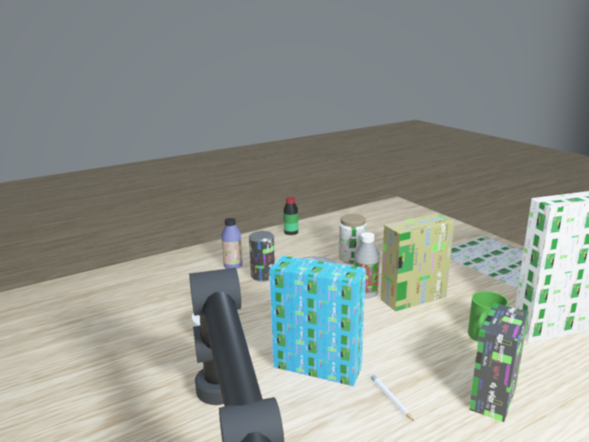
Q1. The pencil at (392, 397) closer than the box at (416, 261)? (yes/no)
A1. yes

Q2. Not the pixel distance, the real one: how far is the bottle at (231, 244) from the box at (416, 261)? Answer in feet. Leave out the unit.
A2. 1.6

Q3. Tell me how far into the scene the bottle at (231, 244) sits, measured from the camera. Answer in feet. Leave out the unit.
A3. 4.7

Q4. How far is the spot at pixel (444, 241) away from the spot at pixel (409, 222)? Answer in feet. Leave out the unit.
A4. 0.3

Q5. Would you say the spot at pixel (409, 222) or the spot at pixel (278, 344) is farther from the camera?
A5. spot at pixel (409, 222)

Q6. What is the distance between the camera and the spot at pixel (567, 240)? Answer in feet. Leave out the unit.
A6. 3.4

